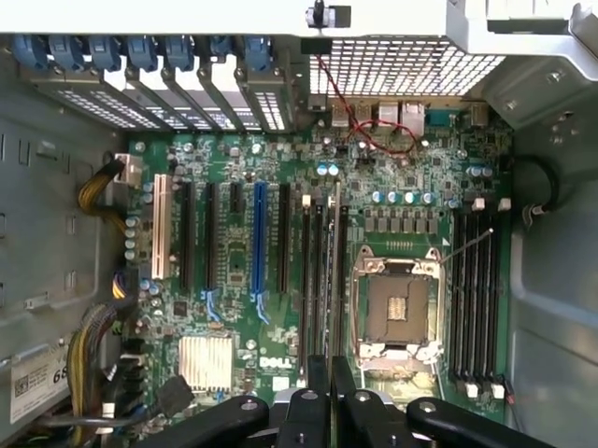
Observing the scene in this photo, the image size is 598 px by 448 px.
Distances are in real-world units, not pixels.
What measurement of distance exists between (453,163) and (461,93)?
6.1 centimetres

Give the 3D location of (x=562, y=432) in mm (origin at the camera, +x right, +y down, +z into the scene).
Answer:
(171, 133, 236)

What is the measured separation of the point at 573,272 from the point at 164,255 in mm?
293

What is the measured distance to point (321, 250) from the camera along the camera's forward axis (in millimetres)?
307

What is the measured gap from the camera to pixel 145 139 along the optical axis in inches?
12.37

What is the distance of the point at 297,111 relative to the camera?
29.3 centimetres

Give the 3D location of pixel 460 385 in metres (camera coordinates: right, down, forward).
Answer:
(0.129, 0.125, 0.290)

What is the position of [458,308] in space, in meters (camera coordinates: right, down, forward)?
(0.132, 0.066, 0.302)

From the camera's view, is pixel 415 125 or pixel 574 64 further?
pixel 415 125

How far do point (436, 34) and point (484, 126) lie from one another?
152 mm

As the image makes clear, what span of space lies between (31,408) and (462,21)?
32.3 centimetres

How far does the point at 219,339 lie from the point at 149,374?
72mm

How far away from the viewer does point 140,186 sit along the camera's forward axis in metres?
0.31

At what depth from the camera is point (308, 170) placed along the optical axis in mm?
310

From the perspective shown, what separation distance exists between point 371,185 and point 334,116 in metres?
0.06

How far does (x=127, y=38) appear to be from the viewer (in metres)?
0.19

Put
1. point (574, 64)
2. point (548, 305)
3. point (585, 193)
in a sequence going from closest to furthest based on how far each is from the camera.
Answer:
point (574, 64) → point (585, 193) → point (548, 305)

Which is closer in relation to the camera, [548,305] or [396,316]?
[548,305]

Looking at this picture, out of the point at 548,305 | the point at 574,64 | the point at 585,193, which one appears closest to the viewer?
the point at 574,64

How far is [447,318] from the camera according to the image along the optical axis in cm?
30.5

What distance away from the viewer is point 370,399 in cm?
10.0

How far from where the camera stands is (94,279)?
0.28 meters

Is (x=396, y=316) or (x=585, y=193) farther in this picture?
(x=396, y=316)
